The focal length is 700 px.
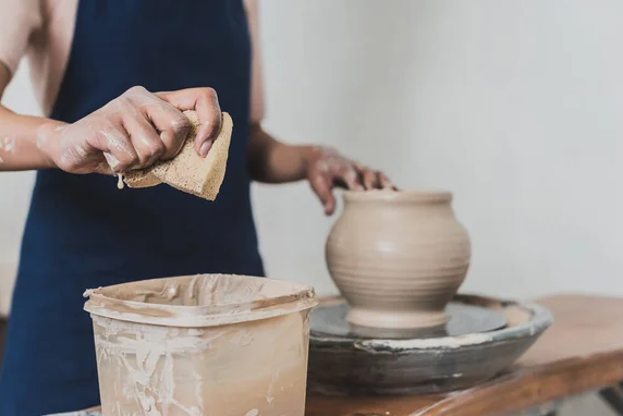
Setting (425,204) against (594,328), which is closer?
(425,204)

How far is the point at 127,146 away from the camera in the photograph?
610mm

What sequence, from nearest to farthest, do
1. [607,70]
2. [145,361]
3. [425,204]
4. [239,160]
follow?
[145,361] → [425,204] → [239,160] → [607,70]

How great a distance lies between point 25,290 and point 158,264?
0.64 ft

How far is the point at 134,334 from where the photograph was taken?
0.60 meters

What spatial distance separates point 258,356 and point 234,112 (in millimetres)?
630

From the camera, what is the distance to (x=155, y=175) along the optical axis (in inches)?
25.7

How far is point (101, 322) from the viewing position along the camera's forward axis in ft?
2.04

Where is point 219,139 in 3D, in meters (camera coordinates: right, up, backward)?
(-0.09, 0.06, -0.65)

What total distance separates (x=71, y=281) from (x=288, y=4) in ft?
4.23

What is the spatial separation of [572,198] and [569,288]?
0.23 meters

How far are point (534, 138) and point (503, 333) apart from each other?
3.41 ft

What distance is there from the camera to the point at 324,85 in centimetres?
204

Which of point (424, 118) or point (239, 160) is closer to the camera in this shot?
point (239, 160)

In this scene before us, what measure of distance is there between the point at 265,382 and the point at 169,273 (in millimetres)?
485

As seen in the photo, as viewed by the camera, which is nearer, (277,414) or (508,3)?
(277,414)

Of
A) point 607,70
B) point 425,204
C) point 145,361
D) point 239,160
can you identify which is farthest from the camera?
point 607,70

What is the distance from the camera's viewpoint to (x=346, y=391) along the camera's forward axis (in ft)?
2.87

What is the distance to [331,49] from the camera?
6.63ft

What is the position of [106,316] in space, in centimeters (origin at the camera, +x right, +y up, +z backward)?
(-18, -9, -61)

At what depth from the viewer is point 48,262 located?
39.8 inches

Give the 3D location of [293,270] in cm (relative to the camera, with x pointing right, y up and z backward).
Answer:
(-5, -19, -211)

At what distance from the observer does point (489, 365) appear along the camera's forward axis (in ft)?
2.87
